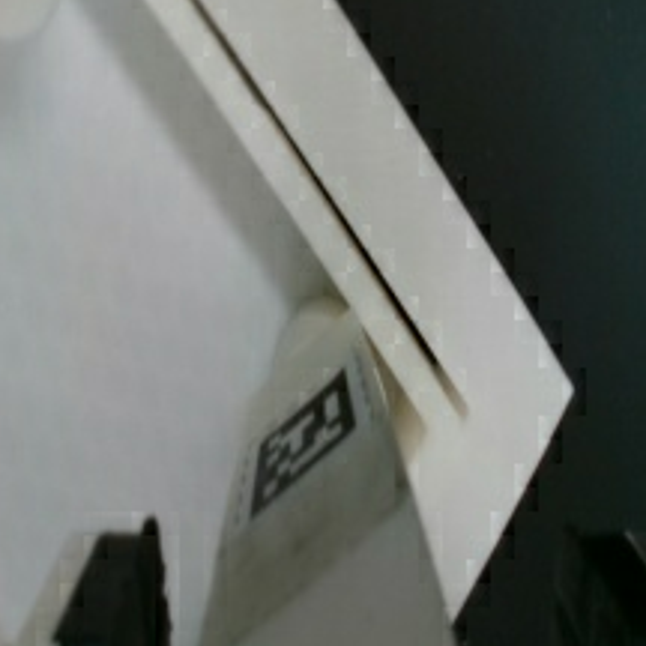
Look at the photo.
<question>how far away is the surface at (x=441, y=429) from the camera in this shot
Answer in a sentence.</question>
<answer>The camera is separated from the surface at (x=441, y=429) by 0.127 m.</answer>
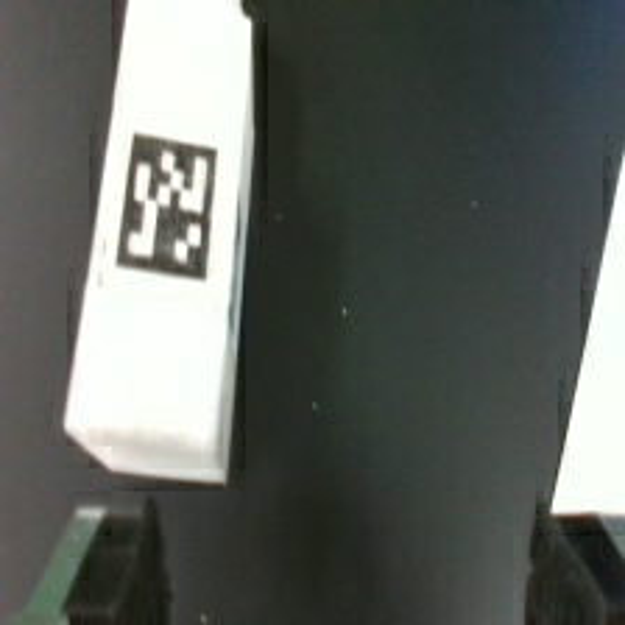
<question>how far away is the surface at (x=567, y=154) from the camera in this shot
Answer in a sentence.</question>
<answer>The camera is separated from the surface at (x=567, y=154) by 0.156 m.</answer>
